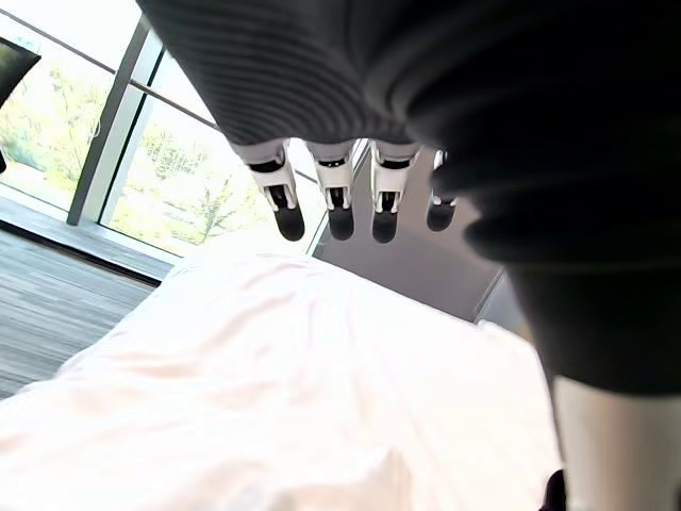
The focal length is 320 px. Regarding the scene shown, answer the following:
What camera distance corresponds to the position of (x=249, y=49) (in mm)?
64

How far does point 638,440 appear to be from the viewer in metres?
0.063

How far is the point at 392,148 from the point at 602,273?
0.096 m

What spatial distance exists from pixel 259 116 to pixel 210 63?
1.5cm

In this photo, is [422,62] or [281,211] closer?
[422,62]

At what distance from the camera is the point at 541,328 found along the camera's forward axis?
6.8 cm

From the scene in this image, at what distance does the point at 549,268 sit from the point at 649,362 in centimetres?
2.3

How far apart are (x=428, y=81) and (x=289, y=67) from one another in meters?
0.030

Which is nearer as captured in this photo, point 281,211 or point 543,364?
point 543,364

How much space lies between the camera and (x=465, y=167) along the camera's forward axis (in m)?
0.061

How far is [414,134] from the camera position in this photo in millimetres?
67

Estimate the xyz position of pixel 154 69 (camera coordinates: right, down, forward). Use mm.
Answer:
(-1082, -1087, 1791)

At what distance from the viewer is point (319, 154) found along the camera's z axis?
11.4 centimetres

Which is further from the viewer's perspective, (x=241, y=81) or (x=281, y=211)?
(x=281, y=211)

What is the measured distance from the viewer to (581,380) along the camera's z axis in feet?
0.214

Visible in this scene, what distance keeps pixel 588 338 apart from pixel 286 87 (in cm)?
8.0

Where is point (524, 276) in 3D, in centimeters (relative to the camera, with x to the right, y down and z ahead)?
(3.6, 0.2, 6.6)

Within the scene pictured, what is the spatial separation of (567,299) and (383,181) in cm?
11.5

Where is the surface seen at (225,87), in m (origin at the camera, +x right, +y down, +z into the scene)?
(-0.028, -0.041, 0.074)

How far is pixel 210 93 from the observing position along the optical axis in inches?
3.05

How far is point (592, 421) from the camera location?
6.7 centimetres
